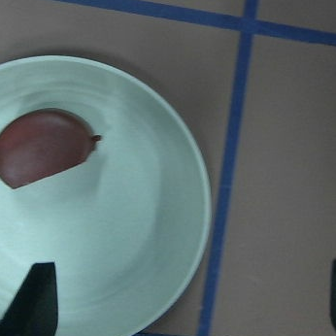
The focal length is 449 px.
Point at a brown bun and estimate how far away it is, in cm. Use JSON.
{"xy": [42, 149], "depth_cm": 28.2}
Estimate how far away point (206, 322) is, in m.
0.34
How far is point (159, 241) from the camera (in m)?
0.32
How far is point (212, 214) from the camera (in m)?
0.33
